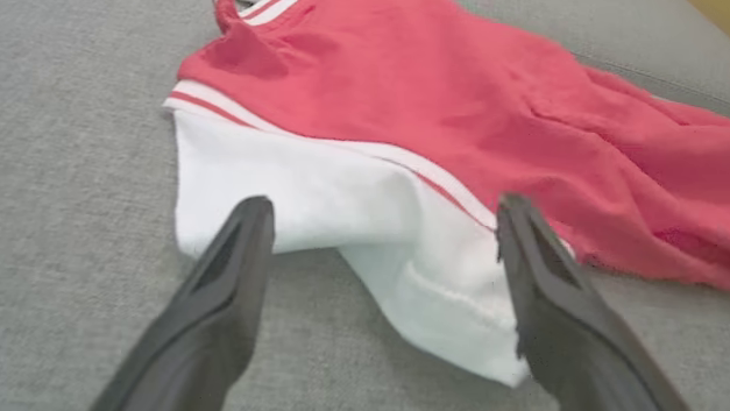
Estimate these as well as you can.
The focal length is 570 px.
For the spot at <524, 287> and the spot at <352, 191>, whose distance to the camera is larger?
the spot at <352, 191>
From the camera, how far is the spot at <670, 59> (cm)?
60.4 centimeters
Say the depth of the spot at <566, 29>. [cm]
57.3 centimeters
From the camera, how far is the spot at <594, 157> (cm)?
21.3 centimeters
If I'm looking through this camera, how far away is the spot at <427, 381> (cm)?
16.3 centimeters
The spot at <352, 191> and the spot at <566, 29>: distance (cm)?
49.5 centimeters
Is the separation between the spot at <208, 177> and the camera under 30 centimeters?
yes
